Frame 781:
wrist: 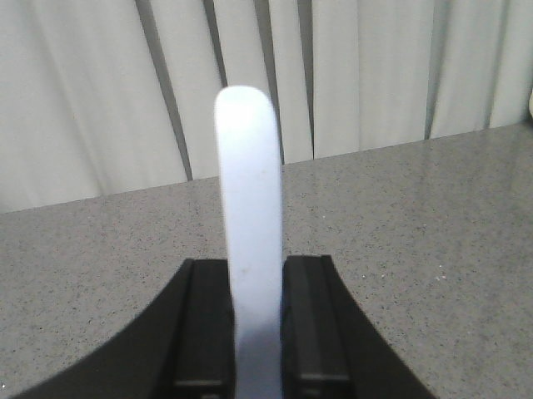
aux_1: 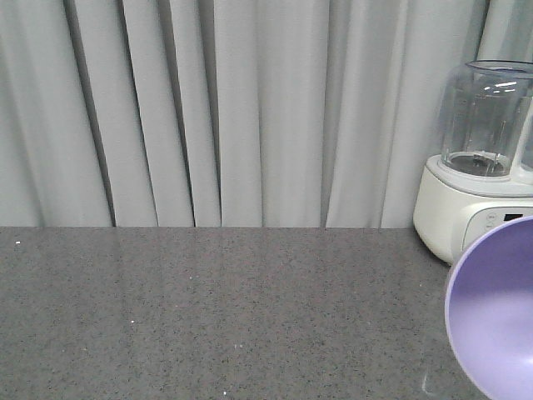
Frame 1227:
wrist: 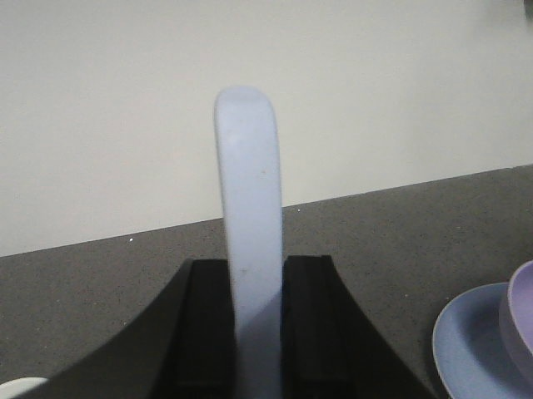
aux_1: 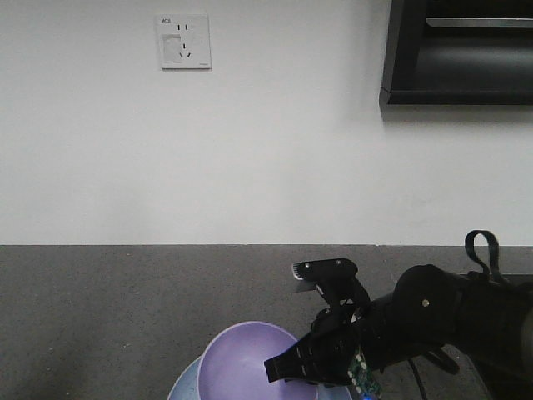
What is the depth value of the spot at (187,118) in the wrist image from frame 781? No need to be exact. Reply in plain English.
Along the camera's viewing axis, the spot at (187,118) in the wrist image from frame 781 is 710 millimetres out.

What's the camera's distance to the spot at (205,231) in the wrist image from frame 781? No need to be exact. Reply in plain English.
The range from the camera to the spot at (205,231) in the wrist image from frame 781 is 635 millimetres.

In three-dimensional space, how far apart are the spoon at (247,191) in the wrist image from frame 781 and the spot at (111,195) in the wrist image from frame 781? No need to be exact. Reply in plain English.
The distance separating the spoon at (247,191) in the wrist image from frame 781 and the spot at (111,195) in the wrist image from frame 781 is roughly 724 millimetres.

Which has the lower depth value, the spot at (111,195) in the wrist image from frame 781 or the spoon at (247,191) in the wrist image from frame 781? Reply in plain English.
Of the spot at (111,195) in the wrist image from frame 781 and the spoon at (247,191) in the wrist image from frame 781, the one in front from the camera's view is the spoon at (247,191) in the wrist image from frame 781.

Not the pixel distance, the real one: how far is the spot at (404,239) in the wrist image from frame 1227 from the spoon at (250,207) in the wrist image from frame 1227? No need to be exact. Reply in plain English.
The distance from the spot at (404,239) in the wrist image from frame 1227 to the spoon at (250,207) in the wrist image from frame 1227 is 578 millimetres.

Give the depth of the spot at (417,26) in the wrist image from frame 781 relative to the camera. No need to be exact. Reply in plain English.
Along the camera's viewing axis, the spot at (417,26) in the wrist image from frame 781 is 692 millimetres out.

